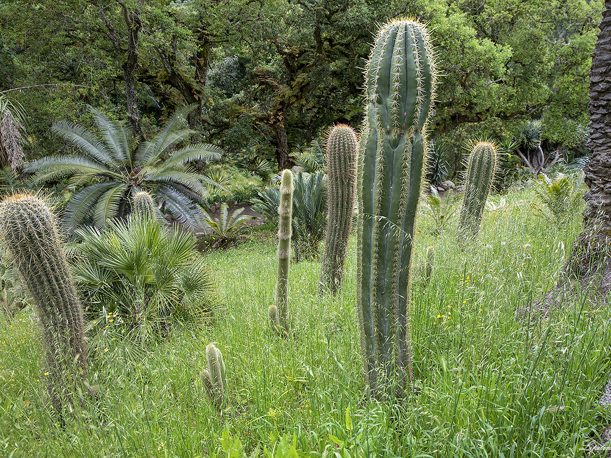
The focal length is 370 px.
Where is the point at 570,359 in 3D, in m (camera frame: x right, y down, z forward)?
(1.32, 0.65, 1.80)

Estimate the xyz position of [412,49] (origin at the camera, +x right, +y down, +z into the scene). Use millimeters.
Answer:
(585, -977, 1997)

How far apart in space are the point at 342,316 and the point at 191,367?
1236 millimetres

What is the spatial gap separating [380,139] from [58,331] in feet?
8.69

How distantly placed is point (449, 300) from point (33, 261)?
3.09 m

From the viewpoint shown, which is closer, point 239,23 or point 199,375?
point 199,375

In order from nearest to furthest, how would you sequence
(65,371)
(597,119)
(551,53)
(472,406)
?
(472,406) → (65,371) → (597,119) → (551,53)

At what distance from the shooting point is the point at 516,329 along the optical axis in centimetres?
226

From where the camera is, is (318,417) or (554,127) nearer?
(318,417)

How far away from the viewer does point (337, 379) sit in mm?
2205

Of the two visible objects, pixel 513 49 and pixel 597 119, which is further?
pixel 513 49

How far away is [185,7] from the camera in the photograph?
43.2ft

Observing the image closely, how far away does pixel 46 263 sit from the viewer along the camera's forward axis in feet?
9.02

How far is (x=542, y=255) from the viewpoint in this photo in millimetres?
3439

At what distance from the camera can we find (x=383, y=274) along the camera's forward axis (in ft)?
6.89

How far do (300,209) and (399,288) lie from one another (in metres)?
6.18

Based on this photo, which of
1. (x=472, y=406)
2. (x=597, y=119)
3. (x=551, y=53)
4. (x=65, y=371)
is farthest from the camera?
(x=551, y=53)

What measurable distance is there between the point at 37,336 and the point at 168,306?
1.16 meters

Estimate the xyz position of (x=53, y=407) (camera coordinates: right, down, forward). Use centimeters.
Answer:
(-144, 102, 217)

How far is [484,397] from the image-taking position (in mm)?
1693

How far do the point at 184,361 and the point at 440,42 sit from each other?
45.3 ft

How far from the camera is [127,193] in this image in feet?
34.4

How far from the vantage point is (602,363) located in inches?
77.8
